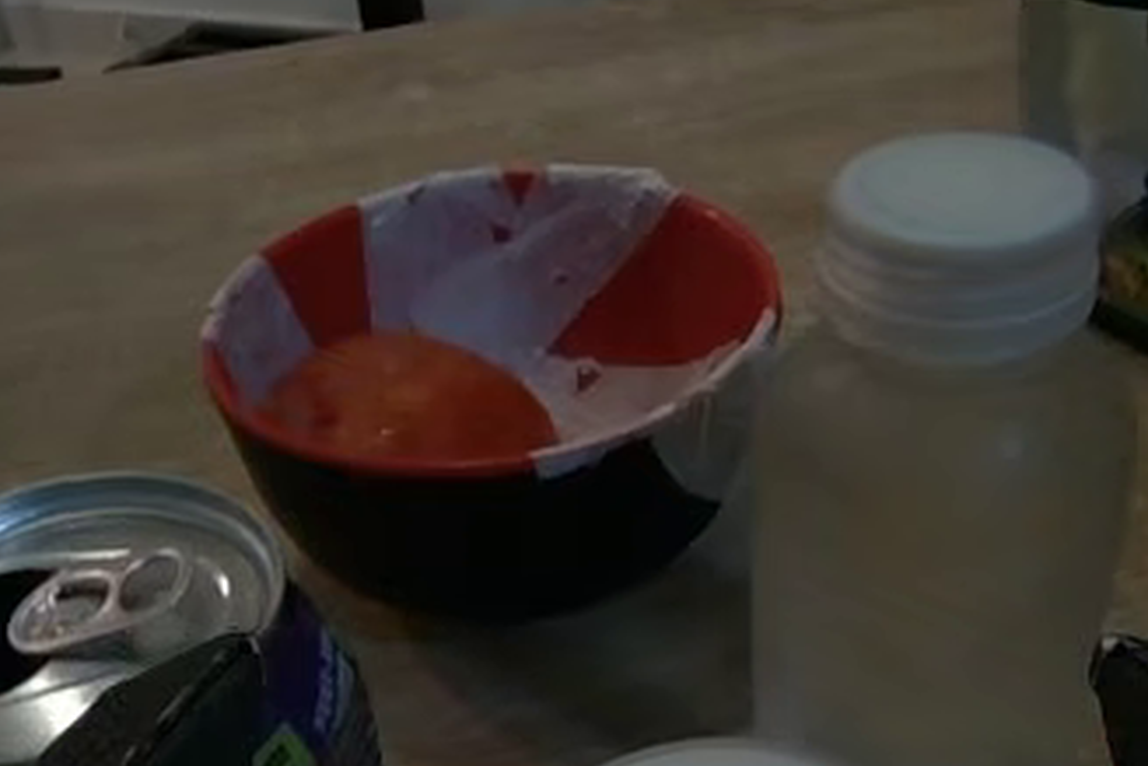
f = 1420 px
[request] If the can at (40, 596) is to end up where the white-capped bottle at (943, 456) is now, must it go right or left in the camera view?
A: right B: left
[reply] A
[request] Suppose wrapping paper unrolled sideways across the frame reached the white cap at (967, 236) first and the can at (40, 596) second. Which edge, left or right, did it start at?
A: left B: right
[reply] B
